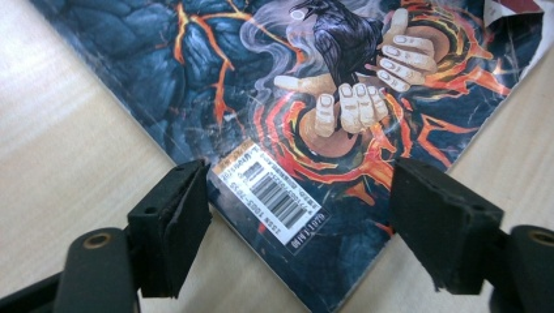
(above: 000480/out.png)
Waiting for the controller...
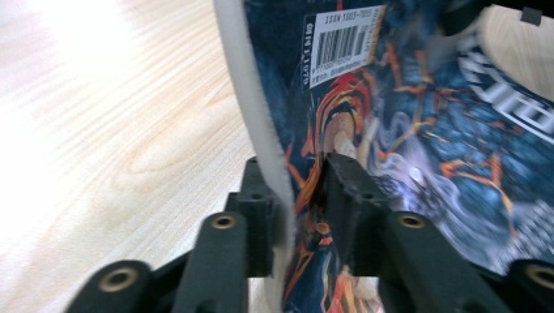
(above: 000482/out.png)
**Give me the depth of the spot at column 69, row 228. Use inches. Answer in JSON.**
{"value_in": 5.4}

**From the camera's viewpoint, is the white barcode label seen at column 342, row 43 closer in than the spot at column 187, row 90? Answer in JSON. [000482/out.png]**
{"value": true}

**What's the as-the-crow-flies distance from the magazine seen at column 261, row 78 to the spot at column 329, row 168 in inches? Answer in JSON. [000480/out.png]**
{"value_in": 1.9}

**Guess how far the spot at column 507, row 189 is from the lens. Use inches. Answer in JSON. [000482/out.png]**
{"value_in": 6.6}

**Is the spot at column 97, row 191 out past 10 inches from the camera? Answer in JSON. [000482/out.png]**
{"value": false}

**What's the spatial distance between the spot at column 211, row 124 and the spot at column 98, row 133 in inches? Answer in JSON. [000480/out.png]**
{"value_in": 2.3}

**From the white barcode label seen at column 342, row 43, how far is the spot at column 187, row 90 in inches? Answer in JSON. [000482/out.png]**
{"value_in": 5.8}

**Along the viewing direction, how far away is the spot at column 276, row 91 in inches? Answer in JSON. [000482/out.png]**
{"value_in": 3.0}

